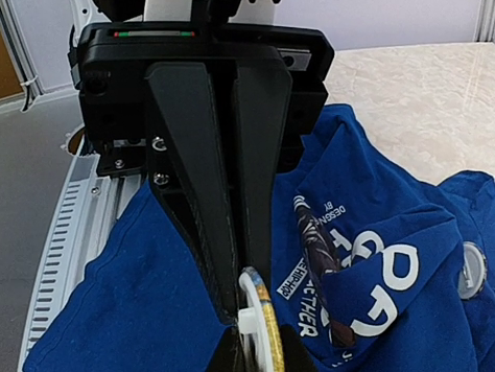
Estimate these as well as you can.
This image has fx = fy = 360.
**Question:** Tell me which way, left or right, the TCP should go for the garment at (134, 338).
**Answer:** left

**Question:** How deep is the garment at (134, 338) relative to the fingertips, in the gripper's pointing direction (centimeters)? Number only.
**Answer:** 10.7

